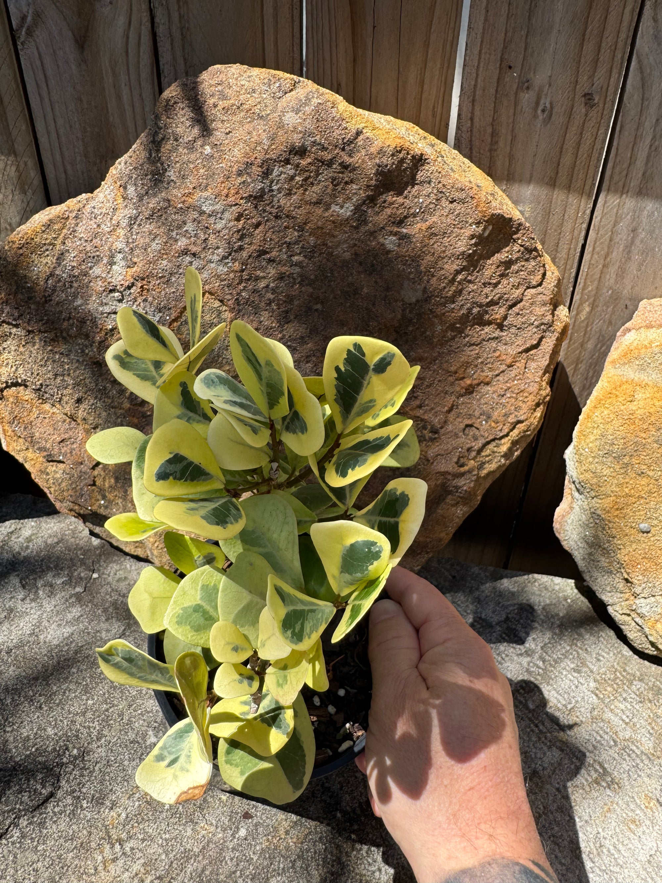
- Before I do anything, I need to know how wide the black plastic pot is. Round it.
- 15 centimetres
- Check whether the yellow variegated leaf at pixel 275,767 measures more than 9.5 centimetres from side to side.
- no
